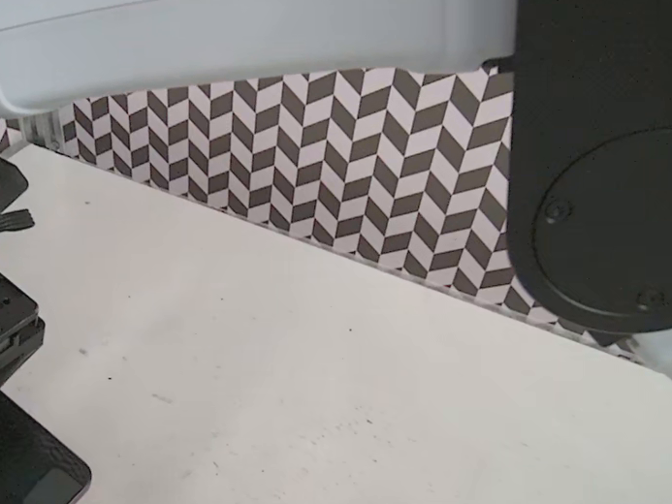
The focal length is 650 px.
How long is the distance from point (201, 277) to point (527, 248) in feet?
1.352

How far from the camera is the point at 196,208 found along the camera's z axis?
2.108 ft

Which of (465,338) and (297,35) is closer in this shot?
(297,35)

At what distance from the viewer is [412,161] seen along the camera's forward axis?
630 mm

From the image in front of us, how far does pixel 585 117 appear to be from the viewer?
172 millimetres

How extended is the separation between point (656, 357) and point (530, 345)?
1.183ft

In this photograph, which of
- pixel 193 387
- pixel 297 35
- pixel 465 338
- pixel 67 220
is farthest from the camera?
pixel 67 220

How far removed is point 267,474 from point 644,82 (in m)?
0.322

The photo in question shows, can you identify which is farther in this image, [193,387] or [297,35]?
[193,387]

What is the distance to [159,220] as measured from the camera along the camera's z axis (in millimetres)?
619

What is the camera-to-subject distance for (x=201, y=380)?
47.0cm

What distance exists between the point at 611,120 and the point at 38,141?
686 mm

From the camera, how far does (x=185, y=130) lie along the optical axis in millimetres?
689

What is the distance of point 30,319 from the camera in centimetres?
36.9

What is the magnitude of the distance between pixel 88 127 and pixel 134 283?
10.35 inches

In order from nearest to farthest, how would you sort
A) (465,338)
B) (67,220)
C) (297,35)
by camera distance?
(297,35) < (465,338) < (67,220)

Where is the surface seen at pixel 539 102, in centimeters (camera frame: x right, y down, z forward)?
(4.5, -3.1, 17.2)

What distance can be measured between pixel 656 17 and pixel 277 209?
21.92 inches

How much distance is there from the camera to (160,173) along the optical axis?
0.726 metres

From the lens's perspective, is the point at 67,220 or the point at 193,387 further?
the point at 67,220

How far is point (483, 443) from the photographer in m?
0.473

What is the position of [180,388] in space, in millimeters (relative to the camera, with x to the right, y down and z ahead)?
(-114, 96, 460)

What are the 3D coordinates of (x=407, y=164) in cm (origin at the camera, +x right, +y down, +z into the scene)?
(5.9, -6.9, 63.2)
